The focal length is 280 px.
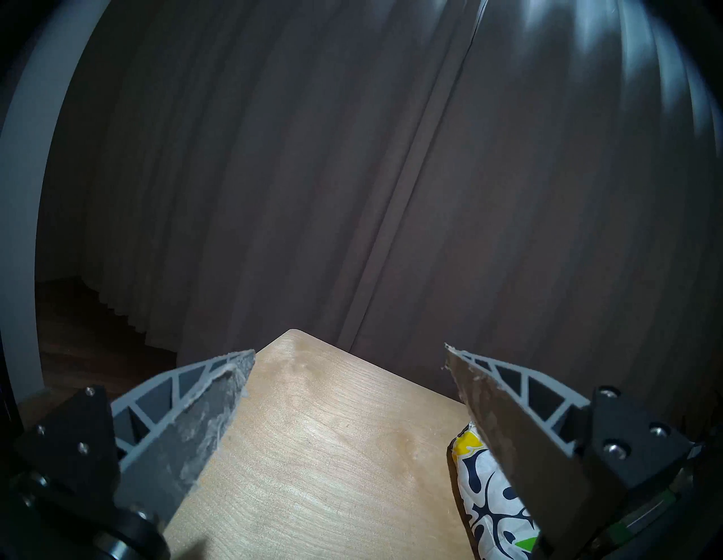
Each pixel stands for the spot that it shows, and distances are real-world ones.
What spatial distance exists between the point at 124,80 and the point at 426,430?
6.827 ft

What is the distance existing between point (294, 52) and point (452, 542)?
4.719 feet

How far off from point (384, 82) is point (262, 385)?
106.6 cm

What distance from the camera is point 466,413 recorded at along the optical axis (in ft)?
1.56

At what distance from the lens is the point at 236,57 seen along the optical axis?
1034mm

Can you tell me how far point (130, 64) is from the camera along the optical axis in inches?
45.64

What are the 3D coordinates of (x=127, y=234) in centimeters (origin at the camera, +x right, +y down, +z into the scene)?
(-117.9, -22.9, 127.3)

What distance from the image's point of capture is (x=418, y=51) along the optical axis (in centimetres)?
90.2

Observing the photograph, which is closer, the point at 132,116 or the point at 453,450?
the point at 453,450

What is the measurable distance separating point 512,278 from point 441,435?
0.74m

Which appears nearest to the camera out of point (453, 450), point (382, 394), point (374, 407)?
point (453, 450)

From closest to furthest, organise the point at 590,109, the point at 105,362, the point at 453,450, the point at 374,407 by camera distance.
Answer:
1. the point at 453,450
2. the point at 374,407
3. the point at 590,109
4. the point at 105,362

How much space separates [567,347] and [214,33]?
2.01 m

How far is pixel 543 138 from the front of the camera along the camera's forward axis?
0.86 metres

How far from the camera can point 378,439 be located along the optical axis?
0.35 metres

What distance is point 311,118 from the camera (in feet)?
3.31

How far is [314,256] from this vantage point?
107.9 centimetres

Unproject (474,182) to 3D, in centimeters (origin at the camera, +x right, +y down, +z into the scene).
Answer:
(41.7, -33.9, 93.4)

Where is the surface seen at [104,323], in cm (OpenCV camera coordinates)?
(-141.9, 25.5, 134.1)

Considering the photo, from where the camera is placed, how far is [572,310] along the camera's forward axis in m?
0.90

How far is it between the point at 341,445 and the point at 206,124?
1331 mm

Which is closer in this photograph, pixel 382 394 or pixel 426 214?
pixel 382 394
